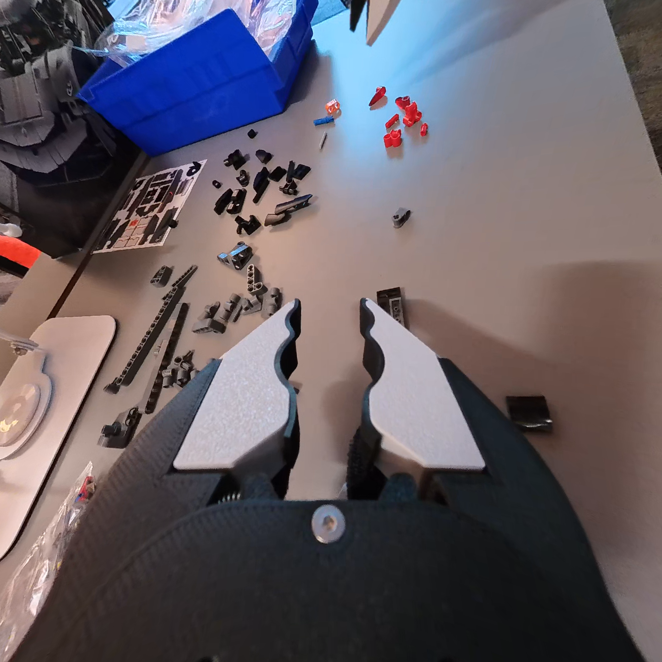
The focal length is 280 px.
The point at (60,255) is how far from the camera? In inches, please. Tell me briefly. The camera is 17.0in from the point at (60,255).
Where along the depth axis is the blue bin at (201,89), counting from the camera? In inches, please. Tell me briefly. About 13.6in.
Give me the direct distance from the blue bin at (201,89) to the sticker sheet at (149,207). In inches, please. Tell me briefly. About 6.5in, straight-line.
Tell me the distance between the camera and the sticker sheet at (149,207). In inches, please. Tell me briefly. Around 15.4in.
Estimate how far from the lens the grey table at (500,214) is. In inches, please. Tell me briefly. That's 7.4in.
Tell me if the point at (417,7) is farther away than the point at (661,577). yep
Report the depth difference of the point at (140,23) with respect to the point at (466,424). In inches, please. Tell me briefly. About 12.3in.
